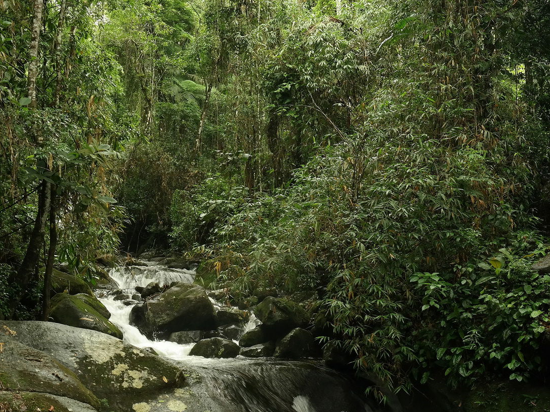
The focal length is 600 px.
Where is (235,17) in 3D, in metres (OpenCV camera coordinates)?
(-1.37, -6.67, 22.00)

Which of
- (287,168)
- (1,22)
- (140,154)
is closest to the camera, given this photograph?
(1,22)

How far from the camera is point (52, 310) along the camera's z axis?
10.8m

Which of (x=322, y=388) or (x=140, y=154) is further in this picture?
(x=140, y=154)

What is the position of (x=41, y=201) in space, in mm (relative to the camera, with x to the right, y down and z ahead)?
(-3724, -58, 9842)

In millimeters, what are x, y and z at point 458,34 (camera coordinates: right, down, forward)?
(3431, -3185, 11329)

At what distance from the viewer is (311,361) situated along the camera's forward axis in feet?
39.2

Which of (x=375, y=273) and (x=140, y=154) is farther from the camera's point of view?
(x=140, y=154)

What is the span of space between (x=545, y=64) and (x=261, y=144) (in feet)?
30.0

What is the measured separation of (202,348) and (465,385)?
19.0 feet

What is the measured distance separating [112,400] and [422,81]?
25.6ft

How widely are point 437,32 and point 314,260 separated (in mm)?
5034

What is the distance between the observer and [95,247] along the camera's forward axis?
35.3 feet

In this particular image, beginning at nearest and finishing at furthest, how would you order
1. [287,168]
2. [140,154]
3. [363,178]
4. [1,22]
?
[1,22]
[363,178]
[287,168]
[140,154]

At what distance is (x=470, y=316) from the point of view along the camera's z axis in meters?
8.47

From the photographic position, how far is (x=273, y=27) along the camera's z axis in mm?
18301

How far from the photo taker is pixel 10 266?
419 inches

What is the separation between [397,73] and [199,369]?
704cm

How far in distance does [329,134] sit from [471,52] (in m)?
4.50

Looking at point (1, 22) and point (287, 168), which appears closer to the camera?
point (1, 22)

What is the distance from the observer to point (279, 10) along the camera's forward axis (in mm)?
18695

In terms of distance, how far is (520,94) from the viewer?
12.7m

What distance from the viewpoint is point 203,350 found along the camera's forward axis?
41.1ft
